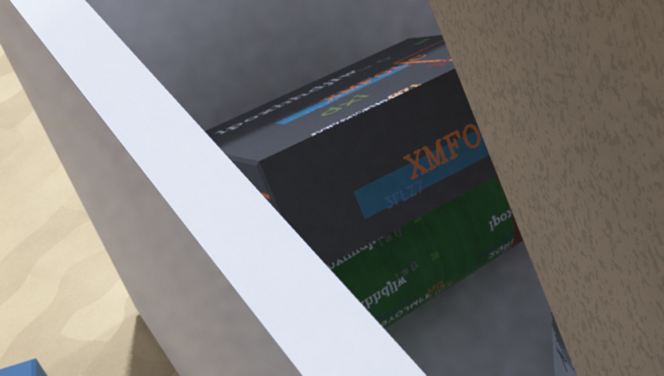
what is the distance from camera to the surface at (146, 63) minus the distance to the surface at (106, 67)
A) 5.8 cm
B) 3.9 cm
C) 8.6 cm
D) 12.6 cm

D)

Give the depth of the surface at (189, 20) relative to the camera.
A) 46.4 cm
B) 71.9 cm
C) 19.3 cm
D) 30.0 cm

D)

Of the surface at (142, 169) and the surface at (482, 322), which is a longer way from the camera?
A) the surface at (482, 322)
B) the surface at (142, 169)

A)

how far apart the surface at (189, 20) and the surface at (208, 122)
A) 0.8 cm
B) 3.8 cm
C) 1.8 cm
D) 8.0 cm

B)

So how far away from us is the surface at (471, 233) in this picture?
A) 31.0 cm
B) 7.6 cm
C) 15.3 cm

A)

